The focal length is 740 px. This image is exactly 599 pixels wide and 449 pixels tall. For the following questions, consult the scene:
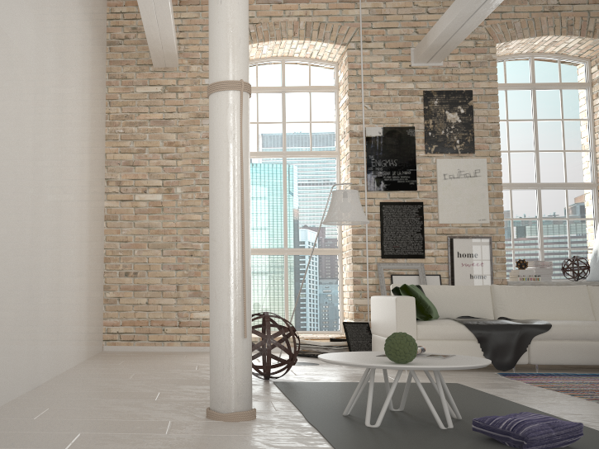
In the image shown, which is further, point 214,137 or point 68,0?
point 68,0

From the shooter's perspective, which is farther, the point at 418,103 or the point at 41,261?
the point at 418,103

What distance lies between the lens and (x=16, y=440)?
332cm

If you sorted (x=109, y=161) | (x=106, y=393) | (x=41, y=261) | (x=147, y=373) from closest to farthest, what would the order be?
(x=106, y=393) < (x=41, y=261) < (x=147, y=373) < (x=109, y=161)

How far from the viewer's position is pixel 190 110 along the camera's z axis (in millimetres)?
8987

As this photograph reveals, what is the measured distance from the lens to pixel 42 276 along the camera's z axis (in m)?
5.41

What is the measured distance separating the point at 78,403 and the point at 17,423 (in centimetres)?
78

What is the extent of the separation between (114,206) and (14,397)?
4.41 meters

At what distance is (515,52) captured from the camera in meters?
10.1

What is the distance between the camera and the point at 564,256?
397 inches

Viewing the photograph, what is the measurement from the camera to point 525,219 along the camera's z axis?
1007 cm

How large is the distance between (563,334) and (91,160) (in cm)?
488

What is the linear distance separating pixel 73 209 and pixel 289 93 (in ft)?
13.3

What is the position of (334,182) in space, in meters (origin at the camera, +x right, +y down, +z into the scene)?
(0.43, -0.54, 9.83)

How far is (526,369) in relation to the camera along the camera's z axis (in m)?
7.36

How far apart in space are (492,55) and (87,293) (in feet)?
18.5

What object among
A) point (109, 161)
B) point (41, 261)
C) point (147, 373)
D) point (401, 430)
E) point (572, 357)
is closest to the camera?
point (401, 430)

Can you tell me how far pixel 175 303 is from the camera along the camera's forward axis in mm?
8763

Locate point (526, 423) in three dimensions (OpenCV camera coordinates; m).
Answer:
(1.00, 0.89, 3.56)

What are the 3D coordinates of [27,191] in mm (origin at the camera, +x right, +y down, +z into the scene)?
(-1898, -235, 4948)

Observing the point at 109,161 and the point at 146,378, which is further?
the point at 109,161

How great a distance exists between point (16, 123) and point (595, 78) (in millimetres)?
7964

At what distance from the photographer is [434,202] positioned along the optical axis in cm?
924
